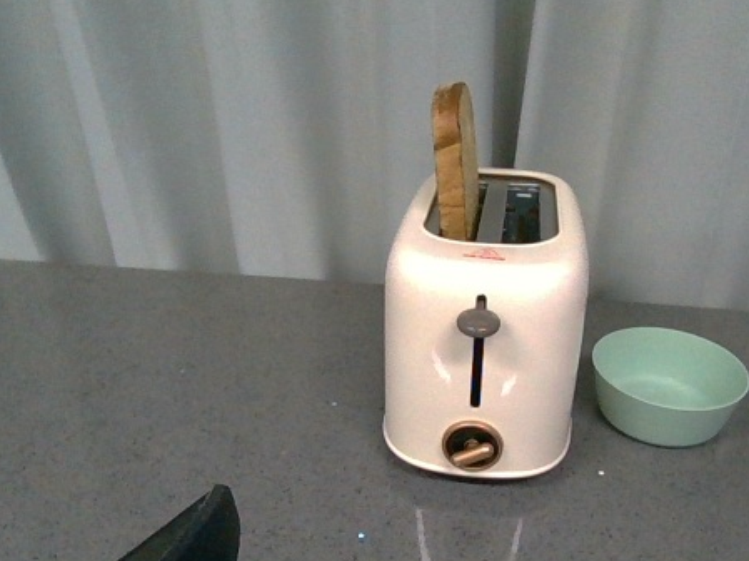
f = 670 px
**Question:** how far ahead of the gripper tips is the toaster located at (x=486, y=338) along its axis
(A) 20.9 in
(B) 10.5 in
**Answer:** B

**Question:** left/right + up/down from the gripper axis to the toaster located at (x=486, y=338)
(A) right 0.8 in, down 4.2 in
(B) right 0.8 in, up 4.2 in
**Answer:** A

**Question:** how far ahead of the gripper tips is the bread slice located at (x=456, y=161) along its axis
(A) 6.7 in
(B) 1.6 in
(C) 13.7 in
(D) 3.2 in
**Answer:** C

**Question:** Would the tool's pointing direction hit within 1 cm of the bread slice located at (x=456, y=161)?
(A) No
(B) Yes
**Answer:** A

